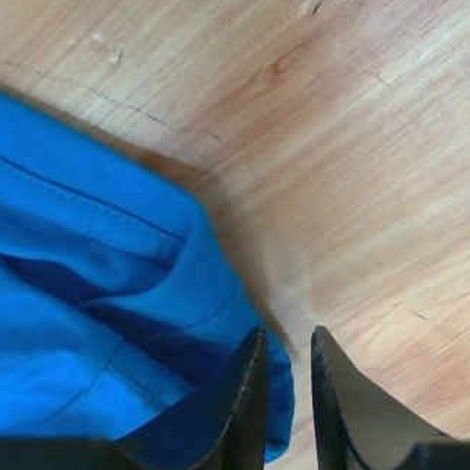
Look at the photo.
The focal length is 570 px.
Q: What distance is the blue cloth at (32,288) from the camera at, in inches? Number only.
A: 5.2
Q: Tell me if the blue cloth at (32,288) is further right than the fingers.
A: No
